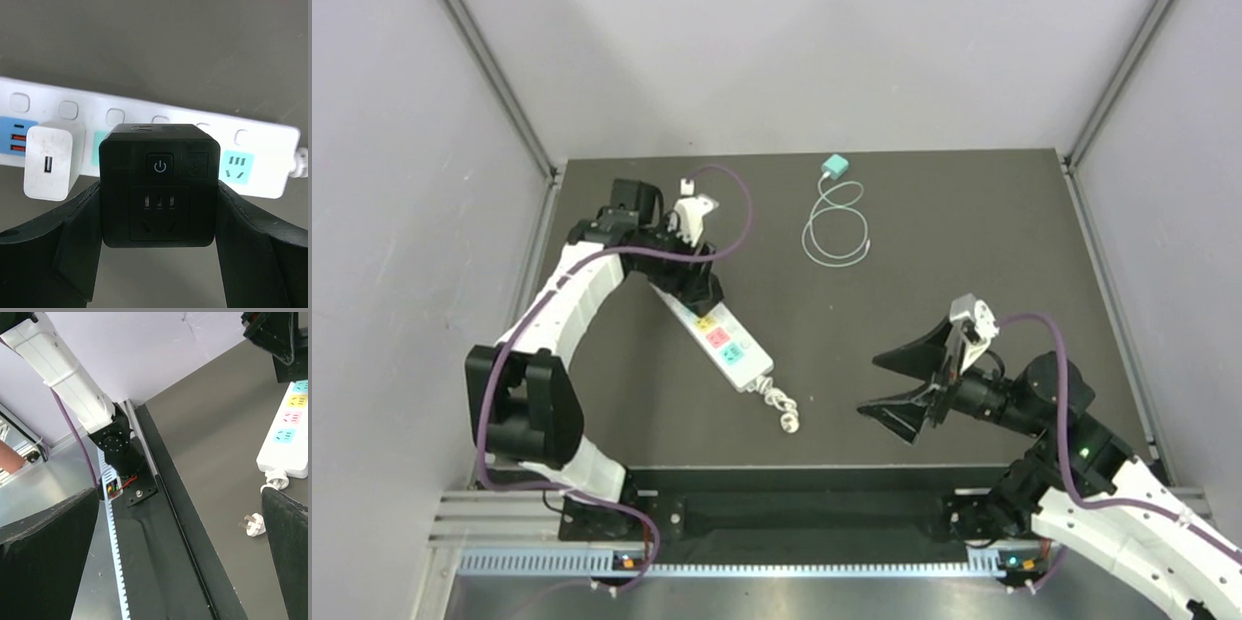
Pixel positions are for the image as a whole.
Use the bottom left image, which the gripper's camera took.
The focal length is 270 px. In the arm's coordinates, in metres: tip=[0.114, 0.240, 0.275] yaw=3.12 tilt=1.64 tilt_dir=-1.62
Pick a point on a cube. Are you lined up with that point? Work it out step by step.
Cube: pixel (296, 359)
Going straight down, the gripper lands at: (270, 614)
Gap right in the image ≈ 0.129 m
Gap up in the image ≈ 0.291 m
Image right, in the arm's axes = (cos(yaw), sin(yaw)) = (cos(3.12), sin(3.12)) = (-1.000, 0.022)
Image up, in the arm's axes = (-sin(yaw), cos(yaw)) = (-0.022, -1.000)
Move = gap right × image right + gap up × image up = 0.129 × (-1.000, 0.022) + 0.291 × (-0.022, -1.000) = (-0.135, -0.288) m
New position = tip + move = (0.114, 0.240) + (-0.135, -0.288) = (-0.021, -0.048) m
Length of the move = √((-0.135)² + (-0.288)²) = 0.318 m
Lined up (within 0.02 m)? 0.318 ≥ 0.02, so no
